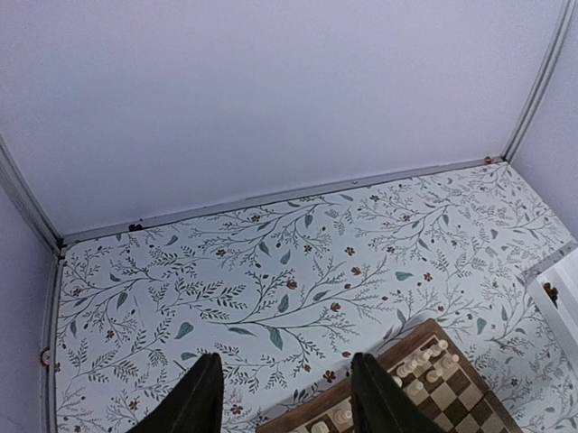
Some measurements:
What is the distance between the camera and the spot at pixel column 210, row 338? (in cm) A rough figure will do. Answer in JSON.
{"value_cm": 39}
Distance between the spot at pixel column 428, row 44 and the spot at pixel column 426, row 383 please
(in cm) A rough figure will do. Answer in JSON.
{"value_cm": 54}
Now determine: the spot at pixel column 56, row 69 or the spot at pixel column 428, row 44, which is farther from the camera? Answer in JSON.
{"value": "spot at pixel column 428, row 44"}
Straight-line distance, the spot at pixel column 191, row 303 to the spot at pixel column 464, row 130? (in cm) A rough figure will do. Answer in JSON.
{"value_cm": 70}
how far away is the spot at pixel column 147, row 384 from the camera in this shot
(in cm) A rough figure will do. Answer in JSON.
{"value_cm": 34}
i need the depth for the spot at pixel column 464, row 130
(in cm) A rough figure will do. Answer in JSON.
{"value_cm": 64}
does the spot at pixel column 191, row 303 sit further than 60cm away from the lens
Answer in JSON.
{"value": false}
